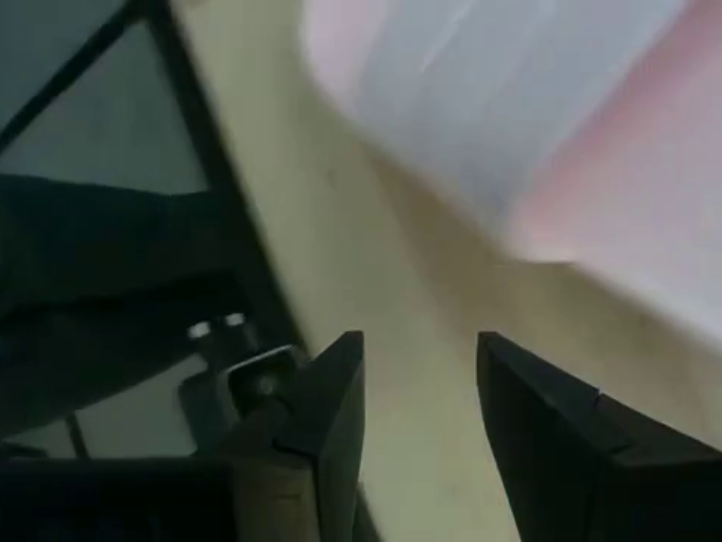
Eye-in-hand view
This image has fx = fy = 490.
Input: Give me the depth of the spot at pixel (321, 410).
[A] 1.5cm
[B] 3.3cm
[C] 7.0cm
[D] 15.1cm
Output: C
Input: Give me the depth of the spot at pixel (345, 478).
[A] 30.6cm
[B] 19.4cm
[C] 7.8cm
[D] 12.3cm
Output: C
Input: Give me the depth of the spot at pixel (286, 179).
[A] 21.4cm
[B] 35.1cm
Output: A
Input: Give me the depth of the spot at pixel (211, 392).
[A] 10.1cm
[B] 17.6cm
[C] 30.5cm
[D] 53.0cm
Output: B
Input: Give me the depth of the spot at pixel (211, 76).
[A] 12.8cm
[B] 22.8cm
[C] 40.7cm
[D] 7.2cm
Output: B
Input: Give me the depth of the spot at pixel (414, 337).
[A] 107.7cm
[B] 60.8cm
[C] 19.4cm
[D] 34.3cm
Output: C
